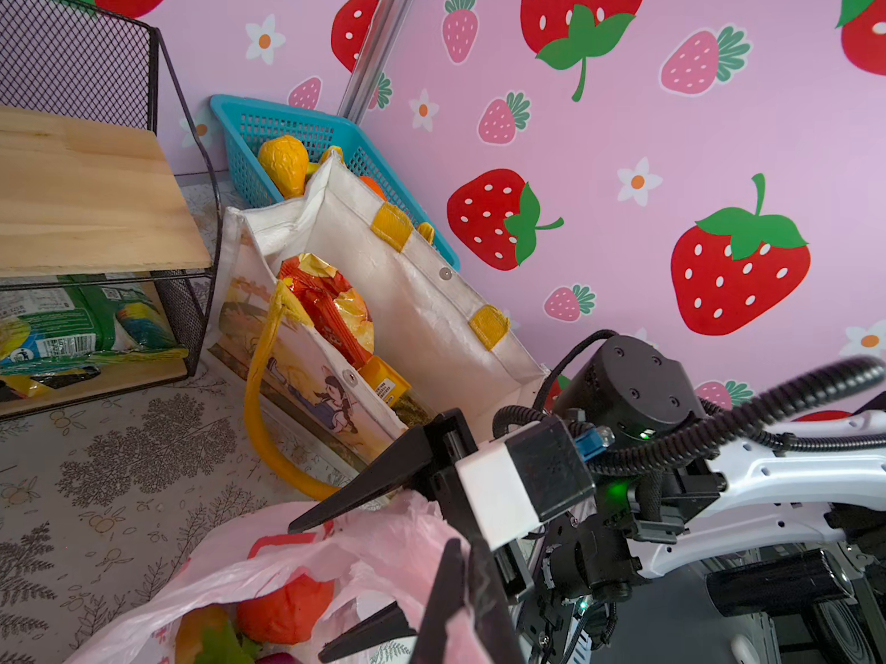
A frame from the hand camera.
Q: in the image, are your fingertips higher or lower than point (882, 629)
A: higher
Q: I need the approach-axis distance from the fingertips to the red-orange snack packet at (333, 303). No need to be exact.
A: 0.30 meters
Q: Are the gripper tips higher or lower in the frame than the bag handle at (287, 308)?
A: lower
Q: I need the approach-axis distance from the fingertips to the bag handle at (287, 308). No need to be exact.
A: 0.21 meters
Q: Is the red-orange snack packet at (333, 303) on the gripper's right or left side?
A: left
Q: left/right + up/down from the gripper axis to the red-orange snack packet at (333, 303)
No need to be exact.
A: left by 0.13 meters / down by 0.05 meters
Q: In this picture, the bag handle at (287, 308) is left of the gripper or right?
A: left
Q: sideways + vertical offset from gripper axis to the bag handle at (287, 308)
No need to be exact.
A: left by 0.13 meters / down by 0.02 meters
